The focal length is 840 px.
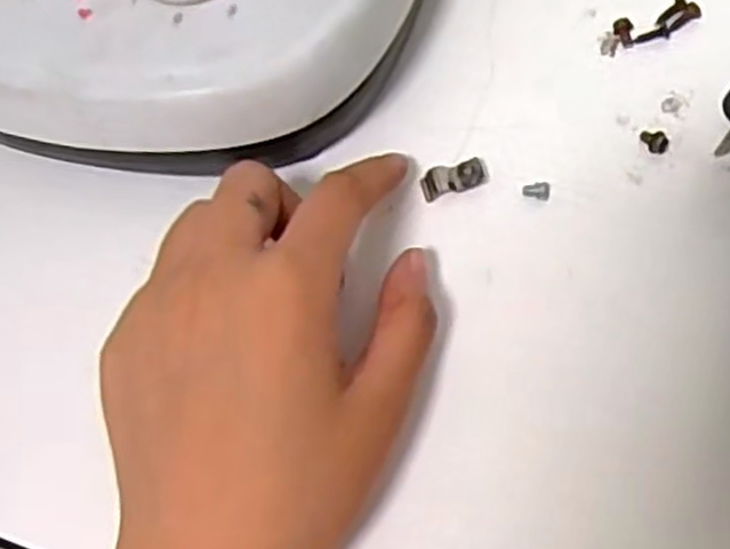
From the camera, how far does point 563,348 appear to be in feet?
0.834

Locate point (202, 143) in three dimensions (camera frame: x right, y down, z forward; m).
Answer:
(-0.048, -0.039, 0.271)

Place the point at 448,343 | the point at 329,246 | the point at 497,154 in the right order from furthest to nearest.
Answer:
the point at 497,154 → the point at 448,343 → the point at 329,246

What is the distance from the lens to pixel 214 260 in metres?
0.233

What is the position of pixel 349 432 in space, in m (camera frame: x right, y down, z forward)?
(-0.004, 0.041, 0.219)

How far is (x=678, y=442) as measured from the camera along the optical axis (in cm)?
23.8

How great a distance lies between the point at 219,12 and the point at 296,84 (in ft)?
0.101

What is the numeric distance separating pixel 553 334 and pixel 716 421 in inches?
2.22

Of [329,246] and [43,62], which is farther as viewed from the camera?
[43,62]

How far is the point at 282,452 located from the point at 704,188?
166 millimetres

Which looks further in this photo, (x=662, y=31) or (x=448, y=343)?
(x=662, y=31)

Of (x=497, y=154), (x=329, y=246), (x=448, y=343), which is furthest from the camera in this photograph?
(x=497, y=154)

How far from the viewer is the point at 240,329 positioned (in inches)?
8.57

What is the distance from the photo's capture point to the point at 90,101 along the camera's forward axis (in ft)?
0.893

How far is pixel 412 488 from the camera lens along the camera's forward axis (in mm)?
238

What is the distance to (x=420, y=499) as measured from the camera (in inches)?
9.30

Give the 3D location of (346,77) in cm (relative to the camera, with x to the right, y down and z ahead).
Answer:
(-0.4, -6.3, 27.9)

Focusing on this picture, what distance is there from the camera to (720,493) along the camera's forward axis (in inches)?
9.01

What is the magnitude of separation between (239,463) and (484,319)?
0.300ft

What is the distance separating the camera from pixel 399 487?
9.40 inches

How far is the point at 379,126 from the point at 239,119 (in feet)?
0.183

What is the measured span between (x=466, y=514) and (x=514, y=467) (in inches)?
0.77
